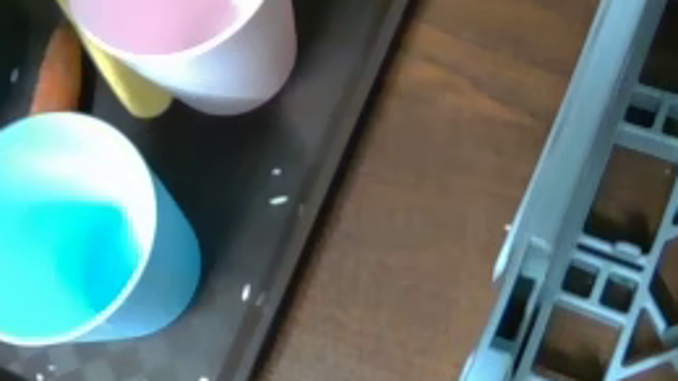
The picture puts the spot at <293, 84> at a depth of 14.1 inches.
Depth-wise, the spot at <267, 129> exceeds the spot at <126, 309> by 3.2 inches.
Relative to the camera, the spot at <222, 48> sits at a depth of 11.0 inches.
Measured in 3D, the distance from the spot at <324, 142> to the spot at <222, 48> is 3.2 inches.
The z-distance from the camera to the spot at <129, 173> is 11.5 inches.
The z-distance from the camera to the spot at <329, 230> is 13.4 inches.
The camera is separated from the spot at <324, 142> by 13.7 inches.
